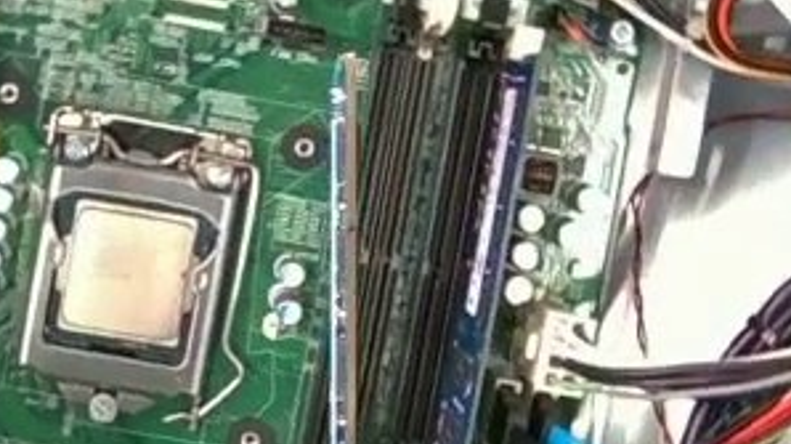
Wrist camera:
Q1. Does the processor socket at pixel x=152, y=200 measure under 0.1 metres across?
A1. Yes

Q2. left or right: which way must the processor socket shift to be centred horizontally in the frame?
A2. Right

